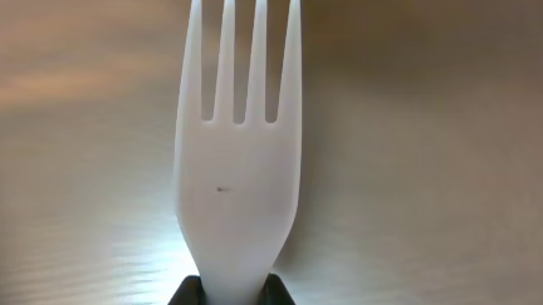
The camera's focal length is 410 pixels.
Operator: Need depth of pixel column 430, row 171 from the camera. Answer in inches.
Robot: Pixel column 430, row 171 appears at a camera distance of 7.3 inches.
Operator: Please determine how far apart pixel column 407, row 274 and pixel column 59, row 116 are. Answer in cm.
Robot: The segment joining pixel column 407, row 274 and pixel column 59, row 116 has a length of 18.0 centimeters.
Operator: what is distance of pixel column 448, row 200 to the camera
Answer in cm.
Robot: From the lens, pixel column 448, row 200 is about 18.6 centimeters away.
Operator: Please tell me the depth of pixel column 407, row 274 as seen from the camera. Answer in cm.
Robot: From the viewpoint of this photo, pixel column 407, row 274 is 19.2 centimeters away.
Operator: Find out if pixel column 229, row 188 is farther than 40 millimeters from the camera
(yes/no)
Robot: Yes
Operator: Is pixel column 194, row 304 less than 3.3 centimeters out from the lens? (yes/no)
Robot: No
